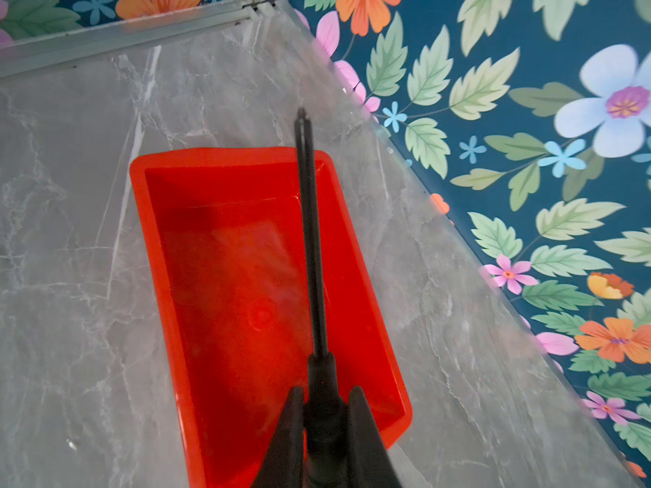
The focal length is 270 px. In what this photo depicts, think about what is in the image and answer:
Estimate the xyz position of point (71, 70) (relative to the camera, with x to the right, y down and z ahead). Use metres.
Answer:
(-0.188, -0.121, 0.210)

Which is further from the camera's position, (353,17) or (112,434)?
(353,17)

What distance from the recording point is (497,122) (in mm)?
289

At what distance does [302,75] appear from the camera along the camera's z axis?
1.042 ft

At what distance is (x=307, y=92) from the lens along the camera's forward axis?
0.312m

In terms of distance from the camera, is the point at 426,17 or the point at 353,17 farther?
the point at 353,17

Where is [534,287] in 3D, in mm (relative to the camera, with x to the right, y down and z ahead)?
(279, 54, 352)

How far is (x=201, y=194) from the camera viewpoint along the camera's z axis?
7.90 inches

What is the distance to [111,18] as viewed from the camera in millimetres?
257

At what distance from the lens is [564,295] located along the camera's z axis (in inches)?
13.23

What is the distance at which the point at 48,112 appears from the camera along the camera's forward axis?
0.638 ft

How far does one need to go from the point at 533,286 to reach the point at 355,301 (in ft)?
0.972

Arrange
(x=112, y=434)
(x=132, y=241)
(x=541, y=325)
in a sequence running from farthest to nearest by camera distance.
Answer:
1. (x=541, y=325)
2. (x=132, y=241)
3. (x=112, y=434)

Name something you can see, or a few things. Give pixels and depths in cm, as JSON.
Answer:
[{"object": "grey marble table", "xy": [38, 253], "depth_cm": 16.9}, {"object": "red bin", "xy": [153, 236], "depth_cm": 15.0}]

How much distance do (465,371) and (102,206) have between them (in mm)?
353

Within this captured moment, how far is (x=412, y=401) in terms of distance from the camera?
0.250 m

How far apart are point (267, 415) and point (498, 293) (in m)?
0.332

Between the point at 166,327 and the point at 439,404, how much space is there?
9.88 inches
